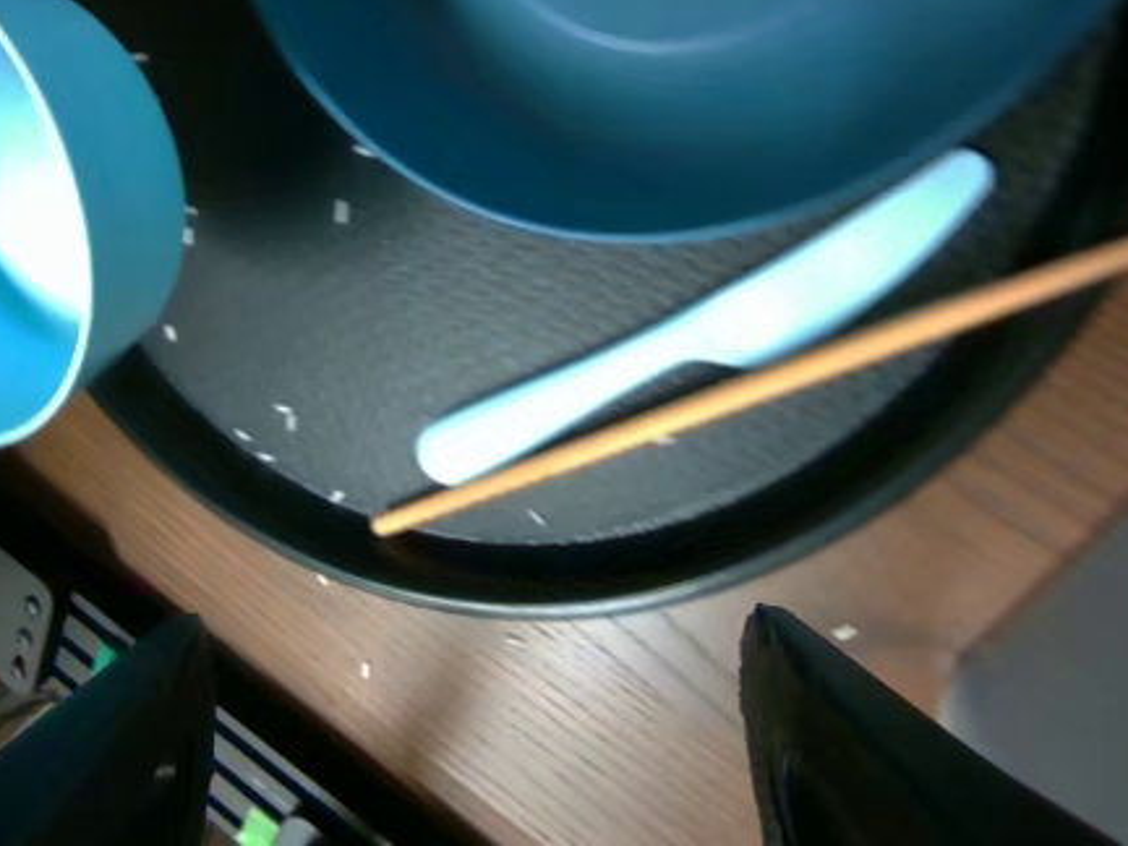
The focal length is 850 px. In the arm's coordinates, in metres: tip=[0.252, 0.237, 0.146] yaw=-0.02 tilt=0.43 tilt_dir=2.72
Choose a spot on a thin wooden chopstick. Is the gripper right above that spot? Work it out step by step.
Thin wooden chopstick: pixel (834, 353)
Going straight down, the gripper lands at: (702, 370)
Offset right in the picture ≈ 0.032 m
Offset up in the picture ≈ 0.011 m
Picture right, in the arm's axes = (cos(yaw), sin(yaw)) = (cos(-0.02), sin(-0.02)) = (1.000, -0.020)
Picture up, in the arm's axes = (-sin(yaw), cos(yaw)) = (0.020, 1.000)
Move = offset right × picture right + offset up × picture up = 0.032 × (1.000, -0.020) + 0.011 × (0.020, 1.000) = (0.032, 0.010) m
Goal = tip + move = (0.252, 0.237) + (0.032, 0.010) = (0.284, 0.247) m
Length of the move = √(0.032² + 0.010²) = 0.034 m
Lined up (within 0.02 m)? 0.034 ≥ 0.02, so no
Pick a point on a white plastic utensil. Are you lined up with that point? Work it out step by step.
White plastic utensil: pixel (703, 335)
Going straight down, the gripper lands at: (702, 370)
Offset right in the picture ≈ 0.000 m
Offset up in the picture ≈ 0.010 m
Picture right, in the arm's axes = (cos(yaw), sin(yaw)) = (cos(-0.02), sin(-0.02)) = (1.000, -0.020)
Picture up, in the arm's axes = (-sin(yaw), cos(yaw)) = (0.020, 1.000)
Move = offset right × picture right + offset up × picture up = 0.000 × (1.000, -0.020) + 0.010 × (0.020, 1.000) = (0.000, 0.010) m
Goal = tip + move = (0.252, 0.237) + (0.000, 0.010) = (0.252, 0.247) m
Length of the move = √(0.000² + 0.010²) = 0.010 m
Lined up (within 0.02 m)? 0.010 < 0.02, so yes
